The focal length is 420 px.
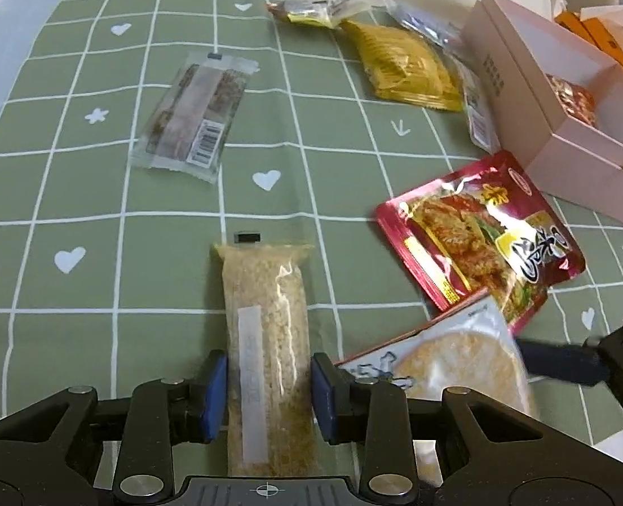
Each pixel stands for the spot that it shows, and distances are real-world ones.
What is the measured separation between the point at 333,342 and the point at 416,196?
98 millimetres

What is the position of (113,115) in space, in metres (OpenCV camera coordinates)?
(-0.113, -0.081, 0.216)

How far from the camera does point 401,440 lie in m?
0.075

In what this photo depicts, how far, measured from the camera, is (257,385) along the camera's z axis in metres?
0.133

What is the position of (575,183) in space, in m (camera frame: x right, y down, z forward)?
(0.195, -0.051, 0.263)

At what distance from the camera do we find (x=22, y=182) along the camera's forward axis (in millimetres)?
181

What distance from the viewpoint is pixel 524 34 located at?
345 mm

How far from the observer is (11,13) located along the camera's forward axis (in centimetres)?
25.9

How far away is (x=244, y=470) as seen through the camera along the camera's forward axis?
0.395ft

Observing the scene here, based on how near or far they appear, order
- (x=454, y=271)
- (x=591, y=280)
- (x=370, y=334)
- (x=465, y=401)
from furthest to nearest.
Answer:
(x=591, y=280) → (x=454, y=271) → (x=370, y=334) → (x=465, y=401)

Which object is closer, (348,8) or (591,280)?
(591,280)

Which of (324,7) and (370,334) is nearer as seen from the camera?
(370,334)

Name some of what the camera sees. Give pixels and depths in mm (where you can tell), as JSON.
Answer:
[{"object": "yellow packet", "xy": [405, 63], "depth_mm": 274}, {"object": "open pink box", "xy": [579, 114]}, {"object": "dark bar", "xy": [196, 114], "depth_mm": 223}, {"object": "green checked tablecloth", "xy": [49, 193], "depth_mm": 182}]

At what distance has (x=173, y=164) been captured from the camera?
8.07 inches

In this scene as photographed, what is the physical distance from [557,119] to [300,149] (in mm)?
167

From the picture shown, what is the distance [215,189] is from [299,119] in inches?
3.01

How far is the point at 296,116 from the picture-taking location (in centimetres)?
24.8

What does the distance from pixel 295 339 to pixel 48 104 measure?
20.8cm
